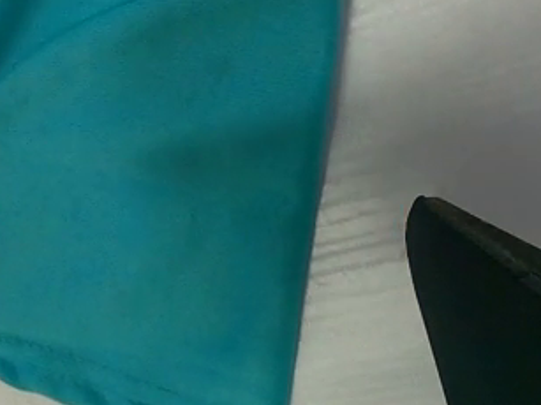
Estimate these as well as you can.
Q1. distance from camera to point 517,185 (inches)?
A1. 6

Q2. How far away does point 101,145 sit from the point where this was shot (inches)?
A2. 7

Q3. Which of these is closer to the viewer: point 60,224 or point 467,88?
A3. point 467,88

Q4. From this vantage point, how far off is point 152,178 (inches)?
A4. 7

